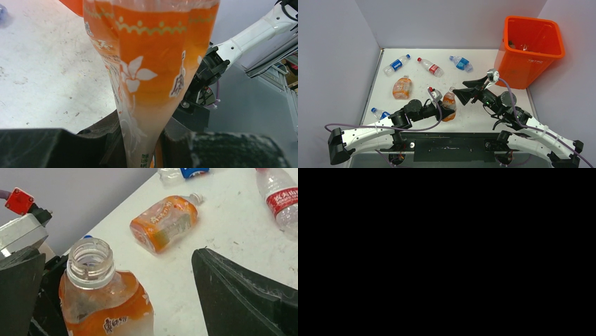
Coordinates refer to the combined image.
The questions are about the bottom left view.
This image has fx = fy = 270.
- Find: distance between gripper tips and the bottle located at (107, 308). In cm, please. No need to be exact. Digits only.
= 6
